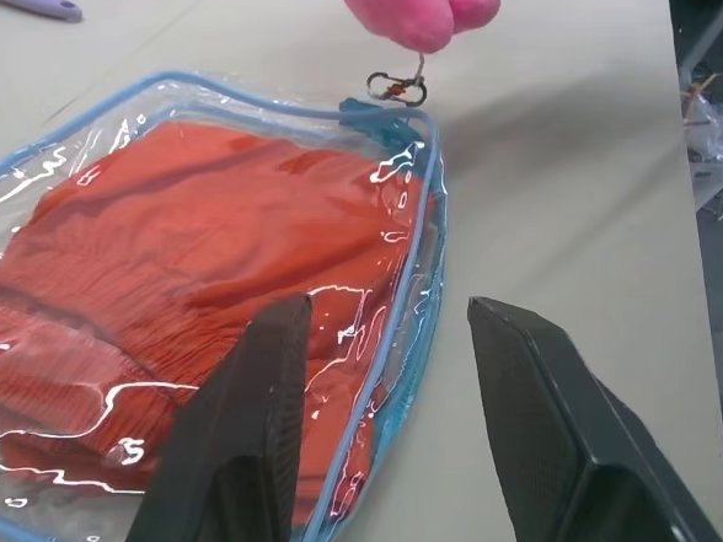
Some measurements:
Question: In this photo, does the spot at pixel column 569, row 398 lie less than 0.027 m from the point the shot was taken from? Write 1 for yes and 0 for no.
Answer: 0

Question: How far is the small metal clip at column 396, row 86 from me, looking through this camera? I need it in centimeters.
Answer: 32.3 cm

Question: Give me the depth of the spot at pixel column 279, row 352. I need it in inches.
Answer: 2.9 in

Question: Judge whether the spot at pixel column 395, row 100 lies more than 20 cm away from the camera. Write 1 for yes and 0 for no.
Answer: 1

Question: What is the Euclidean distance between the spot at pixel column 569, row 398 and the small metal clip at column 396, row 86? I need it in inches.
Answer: 11.6 in

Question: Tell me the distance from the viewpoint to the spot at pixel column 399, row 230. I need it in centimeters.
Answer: 21.9 cm

